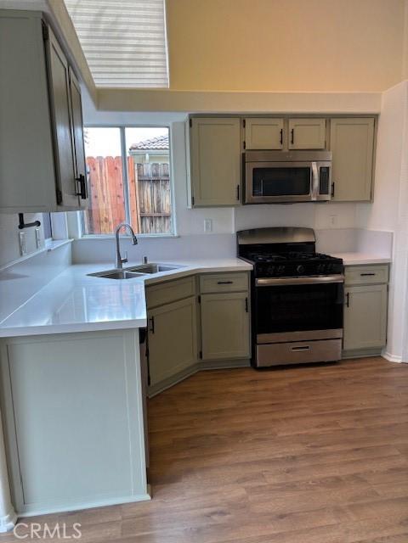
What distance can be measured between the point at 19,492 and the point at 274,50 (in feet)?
12.4

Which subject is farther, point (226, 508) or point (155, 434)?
point (155, 434)

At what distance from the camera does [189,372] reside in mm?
3146

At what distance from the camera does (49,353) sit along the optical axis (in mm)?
1635

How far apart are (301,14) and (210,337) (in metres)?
3.02

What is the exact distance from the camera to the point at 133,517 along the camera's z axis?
1688 mm

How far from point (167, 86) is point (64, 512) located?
3.23 m

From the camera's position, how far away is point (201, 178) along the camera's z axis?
3.25 meters

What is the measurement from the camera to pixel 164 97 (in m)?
3.06

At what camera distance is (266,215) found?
145 inches

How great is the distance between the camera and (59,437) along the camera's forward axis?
1693mm

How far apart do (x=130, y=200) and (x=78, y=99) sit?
1.38m

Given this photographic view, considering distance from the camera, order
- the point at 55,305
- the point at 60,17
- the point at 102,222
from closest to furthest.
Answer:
1. the point at 60,17
2. the point at 55,305
3. the point at 102,222

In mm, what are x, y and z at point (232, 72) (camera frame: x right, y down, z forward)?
(257, -1802, 3428)

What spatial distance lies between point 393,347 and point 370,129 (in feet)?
6.45

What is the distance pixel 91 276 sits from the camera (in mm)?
2871

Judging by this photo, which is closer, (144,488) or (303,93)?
(144,488)

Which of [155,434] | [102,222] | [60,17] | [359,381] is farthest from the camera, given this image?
[102,222]

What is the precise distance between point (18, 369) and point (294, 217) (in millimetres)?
2863

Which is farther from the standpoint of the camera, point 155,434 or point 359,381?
point 359,381

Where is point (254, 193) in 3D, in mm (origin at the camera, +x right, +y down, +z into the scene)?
(438, -674, 3287)

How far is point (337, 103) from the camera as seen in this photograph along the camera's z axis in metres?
3.29

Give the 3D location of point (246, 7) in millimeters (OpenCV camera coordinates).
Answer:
(373, -2349, 3363)
